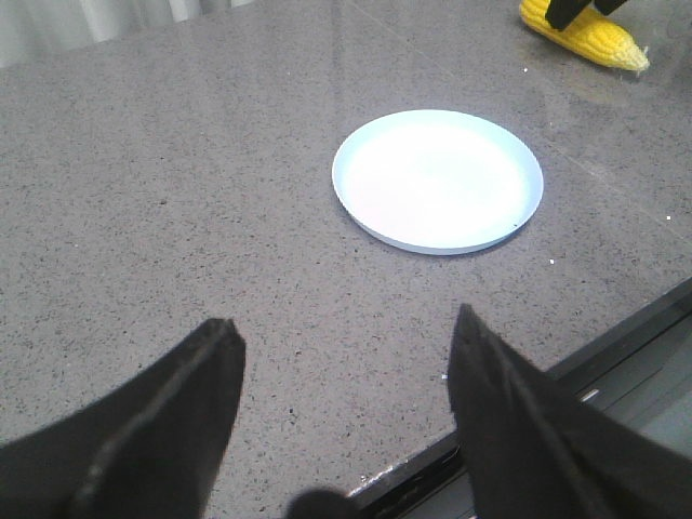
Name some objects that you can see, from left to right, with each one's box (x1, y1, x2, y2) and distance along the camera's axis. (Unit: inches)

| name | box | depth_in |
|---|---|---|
| white plate | [332, 110, 543, 255] | 18.8 |
| yellow corn cob | [520, 0, 649, 71] | 23.6 |

